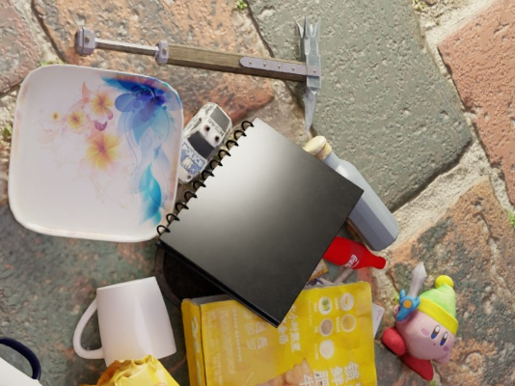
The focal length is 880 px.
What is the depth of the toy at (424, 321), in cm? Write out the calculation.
Edge pixels: (450, 276), (406, 365)
True size ≈ 13.3 cm
Size in pixels = √((450 - 406)² + (365 - 276)²) = 99 px
Depth = focal length · true size / size in pixels = 880 · 13.3 / 99 = 118.2 cm
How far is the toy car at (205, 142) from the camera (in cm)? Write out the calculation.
Edge pixels: (226, 114), (178, 180)
True size ≈ 9.6 cm
Size in pixels = √((226 - 178)² + (180 - 114)²) = 82 px
Depth = focal length · true size / size in pixels = 880 · 9.6 / 82 = 103.0 cm
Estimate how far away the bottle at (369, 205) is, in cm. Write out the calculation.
Edge pixels: (310, 140), (391, 244)
True size ≈ 16.9 cm
Size in pixels = √((391 - 310)² + (244 - 140)²) = 132 px
Depth = focal length · true size / size in pixels = 880 · 16.9 / 132 = 112.7 cm
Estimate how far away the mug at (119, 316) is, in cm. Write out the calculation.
Edge pixels: (72, 336), (174, 336)
True size ≈ 11.4 cm
Size in pixels = 174 - 72 = 102 px
Depth = focal length · true size / size in pixels = 880 · 11.4 / 102 = 98.4 cm
